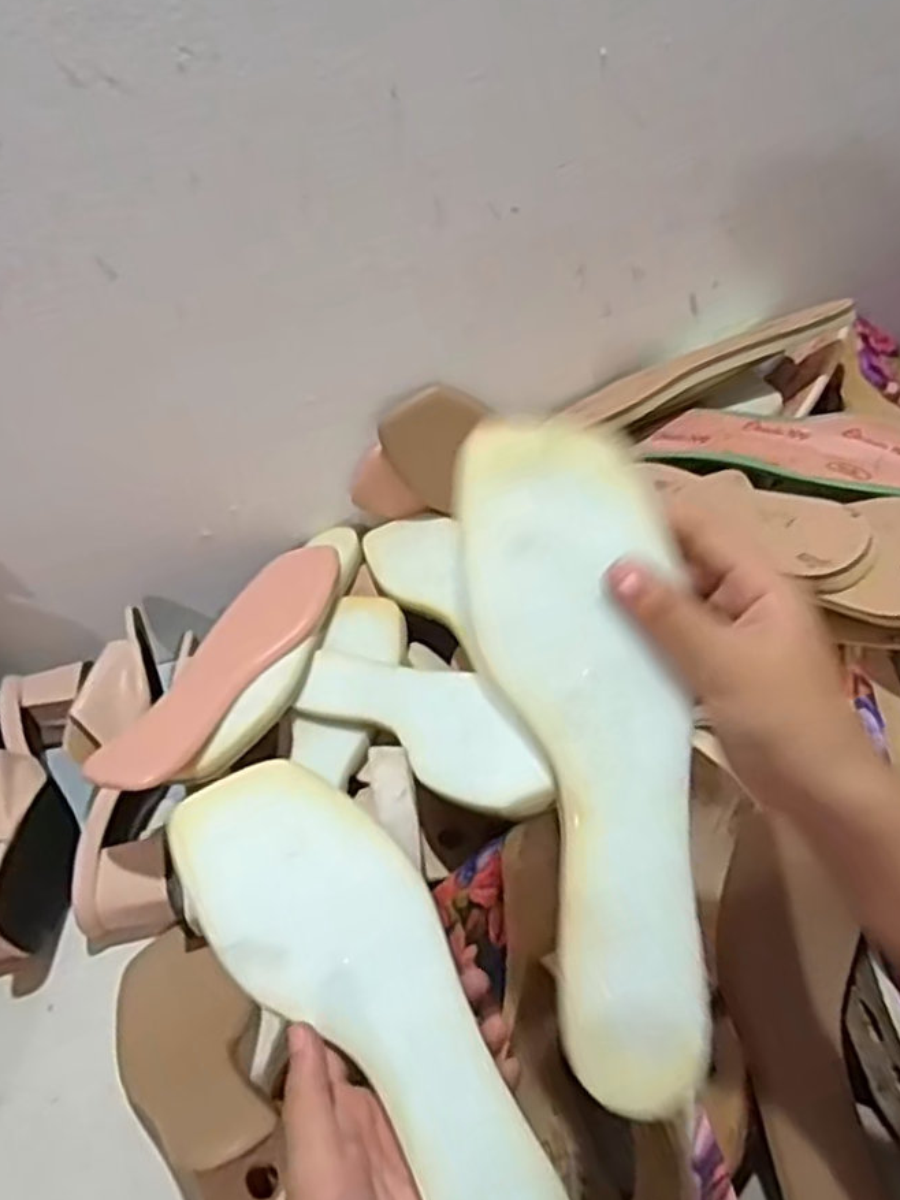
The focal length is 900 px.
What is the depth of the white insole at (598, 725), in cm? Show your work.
Edges: (559, 415), (616, 1114)
True size ≈ 25.5 cm
Apparent size = √((616 − 559)² + (1114 − 415)²) = 701 px
Distance = focal length × true size ÷ apparent size = 900 × 25.5 ÷ 701 = 32.7 cm
